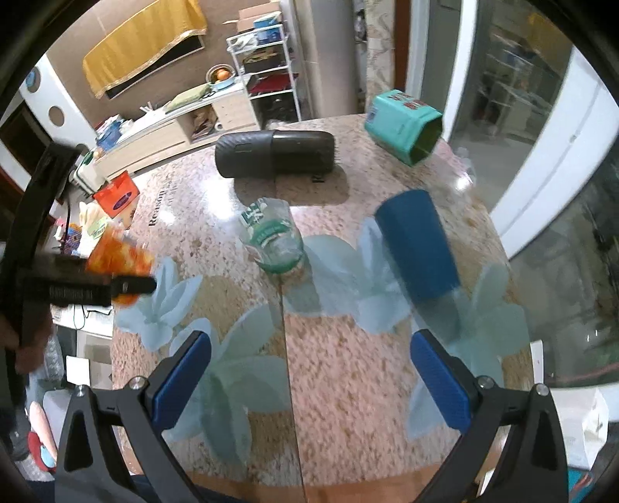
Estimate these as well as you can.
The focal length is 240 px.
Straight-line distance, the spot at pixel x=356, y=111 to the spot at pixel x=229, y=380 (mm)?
1749 mm
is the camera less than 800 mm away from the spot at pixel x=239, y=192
yes
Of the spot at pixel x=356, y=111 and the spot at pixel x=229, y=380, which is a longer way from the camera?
the spot at pixel x=356, y=111
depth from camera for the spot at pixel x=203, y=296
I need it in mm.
302 mm
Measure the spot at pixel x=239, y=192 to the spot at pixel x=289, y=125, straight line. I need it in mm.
191 mm
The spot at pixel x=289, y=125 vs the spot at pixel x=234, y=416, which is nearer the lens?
the spot at pixel x=234, y=416
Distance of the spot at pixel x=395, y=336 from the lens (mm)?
252 mm
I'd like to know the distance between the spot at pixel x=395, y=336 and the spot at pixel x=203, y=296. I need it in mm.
253 mm
